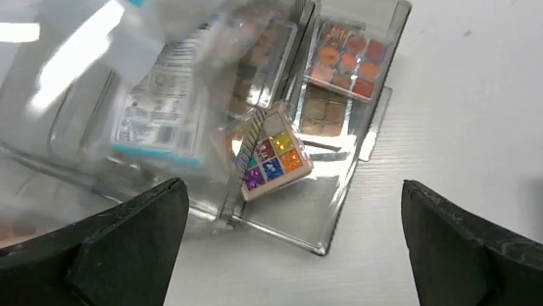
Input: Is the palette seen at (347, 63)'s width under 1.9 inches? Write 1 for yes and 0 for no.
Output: 0
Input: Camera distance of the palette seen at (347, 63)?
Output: 36.4 centimetres
